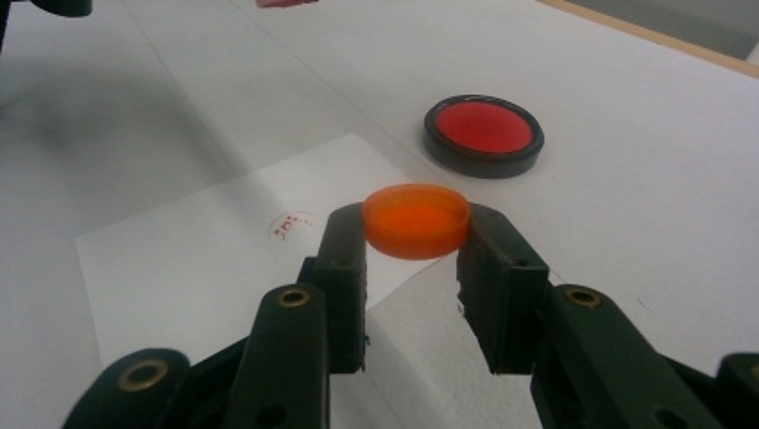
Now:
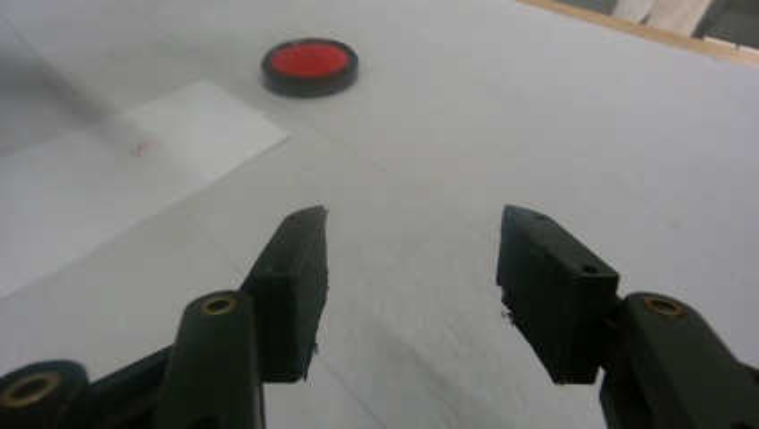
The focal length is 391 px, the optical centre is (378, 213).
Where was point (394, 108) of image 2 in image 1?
[597, 211]
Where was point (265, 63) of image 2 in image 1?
[429, 120]
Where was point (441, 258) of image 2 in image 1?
out of view
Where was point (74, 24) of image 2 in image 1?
[208, 41]
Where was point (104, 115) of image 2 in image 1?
[239, 168]
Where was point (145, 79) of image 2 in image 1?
[284, 123]
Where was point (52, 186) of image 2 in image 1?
[181, 271]
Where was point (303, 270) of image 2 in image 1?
on the gripper
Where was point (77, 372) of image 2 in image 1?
on the gripper
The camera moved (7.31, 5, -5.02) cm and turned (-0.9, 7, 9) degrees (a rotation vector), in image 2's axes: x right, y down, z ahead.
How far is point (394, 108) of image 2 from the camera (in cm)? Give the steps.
In image 1: (597, 211)
Lens distortion: small
With the camera's turn undone = (597, 211) rotated by (0.9, -7, -9) degrees = (535, 176)
Shift in x = 535 - 394 = 141 px
Pixels from centre = 535 - 378 = 157 px
Depth = (focal length · move right - pixels from centre · move ahead) / shift = (391 · 7.31 - 157 · (-5.02)) / 141 = (2858.21 - (-788.14)) / 141 = 3646.35 / 141 = 25.9 cm
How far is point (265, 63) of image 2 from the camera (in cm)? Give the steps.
In image 1: (429, 120)
Lens distortion: small
With the camera's turn undone = (429, 120) rotated by (0.9, -7, -9) degrees = (366, 111)
Shift in x = 366 - 265 = 101 px
Pixels from centre = 366 - 378 = -12 px
Depth = (focal length · move right - pixels from centre · move ahead) / shift = (391 · 7.31 - (-12) · (-5.02)) / 101 = (2858.21 - 60.24) / 101 = 2797.97 / 101 = 27.7 cm
